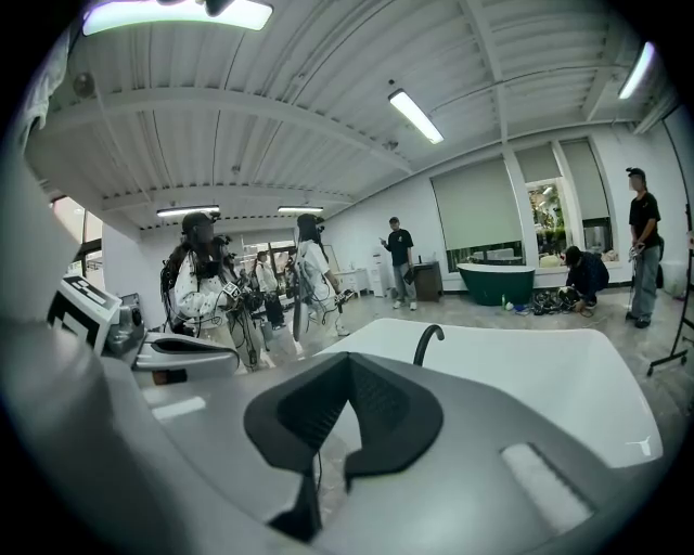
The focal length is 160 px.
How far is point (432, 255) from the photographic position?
3181mm

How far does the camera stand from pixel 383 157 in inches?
91.08

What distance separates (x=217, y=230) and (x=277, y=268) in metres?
1.914

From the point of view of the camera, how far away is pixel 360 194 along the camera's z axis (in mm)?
3992

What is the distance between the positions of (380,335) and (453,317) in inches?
61.51

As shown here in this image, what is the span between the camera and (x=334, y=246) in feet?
17.198

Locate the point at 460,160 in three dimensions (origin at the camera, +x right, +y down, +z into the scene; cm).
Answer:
(208.1, -217.3, 243.5)

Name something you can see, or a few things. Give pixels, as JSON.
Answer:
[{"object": "curved spout", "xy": [421, 347]}]

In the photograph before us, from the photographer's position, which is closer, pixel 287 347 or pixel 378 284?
pixel 287 347

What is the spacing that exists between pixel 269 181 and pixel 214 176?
0.989 metres

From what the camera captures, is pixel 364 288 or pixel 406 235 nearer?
pixel 406 235

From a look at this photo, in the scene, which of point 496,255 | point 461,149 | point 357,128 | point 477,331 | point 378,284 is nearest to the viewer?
point 477,331

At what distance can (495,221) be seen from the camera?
235.0 cm

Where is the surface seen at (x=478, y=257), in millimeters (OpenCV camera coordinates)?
(2448, -319, 2699)

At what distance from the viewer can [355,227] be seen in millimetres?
4516

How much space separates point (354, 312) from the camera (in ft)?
10.640

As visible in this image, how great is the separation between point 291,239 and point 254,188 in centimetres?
221.7

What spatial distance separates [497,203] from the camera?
88.27 inches
